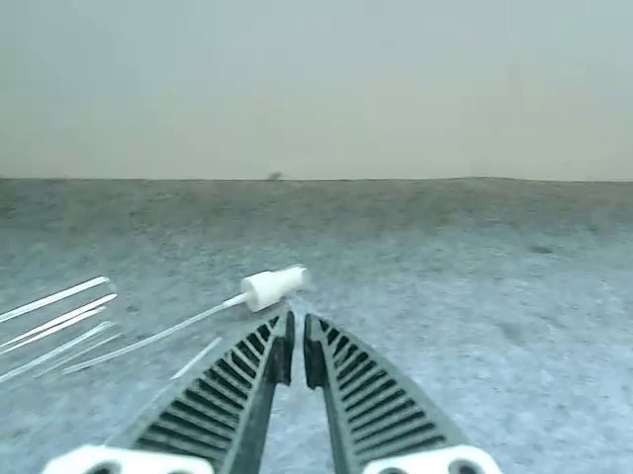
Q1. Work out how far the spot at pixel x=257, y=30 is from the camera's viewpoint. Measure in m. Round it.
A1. 0.37 meters

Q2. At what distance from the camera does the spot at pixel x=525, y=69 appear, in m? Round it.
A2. 0.41 meters

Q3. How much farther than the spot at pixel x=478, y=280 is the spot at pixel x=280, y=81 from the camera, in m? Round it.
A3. 0.07 meters

